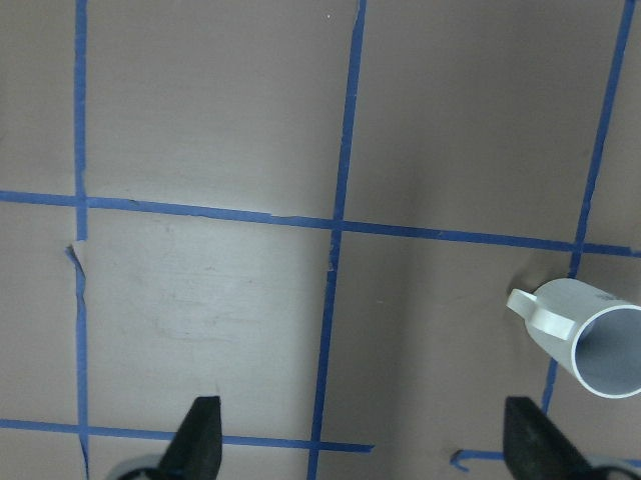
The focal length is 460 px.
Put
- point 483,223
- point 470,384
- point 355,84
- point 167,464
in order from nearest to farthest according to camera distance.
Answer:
point 167,464
point 355,84
point 483,223
point 470,384

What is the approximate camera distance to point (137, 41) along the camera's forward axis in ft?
1.363

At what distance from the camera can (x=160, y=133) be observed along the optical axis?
43.2 cm

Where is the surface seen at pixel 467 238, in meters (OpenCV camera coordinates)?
(0.142, -0.001, 0.463)

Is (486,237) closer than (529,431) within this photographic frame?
No

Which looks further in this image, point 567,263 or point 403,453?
point 403,453

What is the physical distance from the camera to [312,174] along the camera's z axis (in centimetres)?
44.5

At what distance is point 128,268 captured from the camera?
1.496ft

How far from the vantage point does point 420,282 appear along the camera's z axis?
0.470 m

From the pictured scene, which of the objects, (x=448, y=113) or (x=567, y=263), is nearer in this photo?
(x=448, y=113)

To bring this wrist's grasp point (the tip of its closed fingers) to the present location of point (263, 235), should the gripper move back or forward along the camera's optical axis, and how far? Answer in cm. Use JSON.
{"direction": "forward", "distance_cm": 29.4}

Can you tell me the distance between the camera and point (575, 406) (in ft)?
1.652

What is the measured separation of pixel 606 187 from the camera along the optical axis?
0.458 meters

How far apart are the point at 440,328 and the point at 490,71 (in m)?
0.256

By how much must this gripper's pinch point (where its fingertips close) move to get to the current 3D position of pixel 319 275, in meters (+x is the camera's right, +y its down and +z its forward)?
(-0.017, -0.022, 0.304)

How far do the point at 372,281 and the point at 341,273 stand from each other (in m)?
0.033

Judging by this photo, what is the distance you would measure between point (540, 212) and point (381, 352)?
21.4 centimetres

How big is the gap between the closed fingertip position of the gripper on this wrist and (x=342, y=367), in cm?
33.3

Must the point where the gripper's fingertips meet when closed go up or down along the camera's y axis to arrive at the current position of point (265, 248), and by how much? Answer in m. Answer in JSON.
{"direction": "up", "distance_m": 0.049}

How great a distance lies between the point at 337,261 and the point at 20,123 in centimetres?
32.2

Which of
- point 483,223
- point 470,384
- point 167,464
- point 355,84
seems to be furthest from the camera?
point 470,384

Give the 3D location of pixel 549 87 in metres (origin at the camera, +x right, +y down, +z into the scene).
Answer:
(0.212, -0.144, 0.437)

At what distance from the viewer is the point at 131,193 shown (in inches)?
17.40

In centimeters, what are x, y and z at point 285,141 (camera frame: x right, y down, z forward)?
(-3.7, -9.3, 43.8)

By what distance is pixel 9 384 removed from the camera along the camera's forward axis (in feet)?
1.559

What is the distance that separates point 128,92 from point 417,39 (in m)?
0.269

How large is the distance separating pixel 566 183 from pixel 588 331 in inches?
6.09
